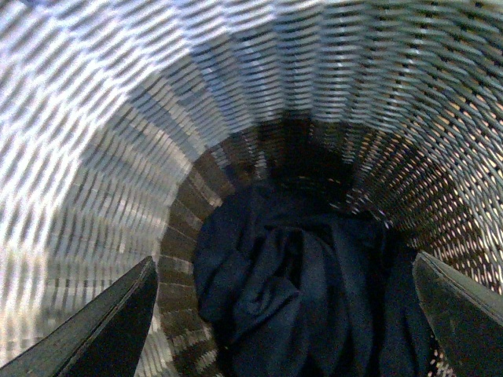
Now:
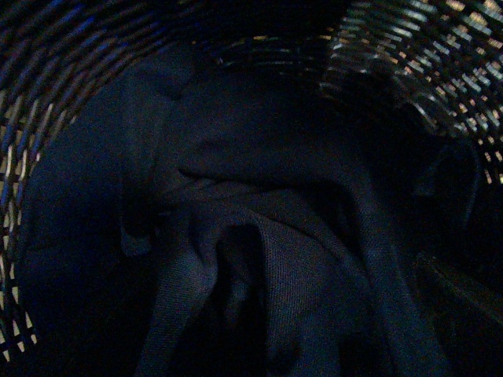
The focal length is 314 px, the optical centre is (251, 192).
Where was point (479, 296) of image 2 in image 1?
on the gripper
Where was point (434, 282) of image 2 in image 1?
on the gripper
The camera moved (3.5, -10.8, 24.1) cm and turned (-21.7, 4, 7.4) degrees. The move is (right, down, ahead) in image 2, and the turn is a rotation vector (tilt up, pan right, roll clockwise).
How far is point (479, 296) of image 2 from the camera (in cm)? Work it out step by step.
Match in image 1: it moves with the camera, so can't triangulate
Depth by eye ~ 7.5 cm
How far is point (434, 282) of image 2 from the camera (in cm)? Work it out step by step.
Match in image 1: it moves with the camera, so can't triangulate
Depth by eye ~ 8.7 cm
